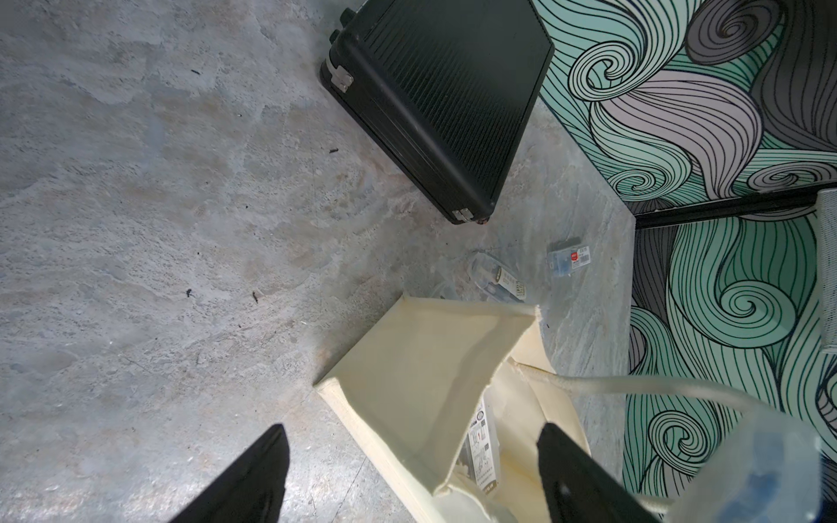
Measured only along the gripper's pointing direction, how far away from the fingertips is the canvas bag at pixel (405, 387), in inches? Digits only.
3
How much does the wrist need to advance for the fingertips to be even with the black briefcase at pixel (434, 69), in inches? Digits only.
11
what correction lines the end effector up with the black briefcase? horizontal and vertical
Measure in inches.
right by 1 / up by 5
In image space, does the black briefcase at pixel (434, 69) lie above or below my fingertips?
above
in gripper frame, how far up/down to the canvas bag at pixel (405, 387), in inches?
down by 3
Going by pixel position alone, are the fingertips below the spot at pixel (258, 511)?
no
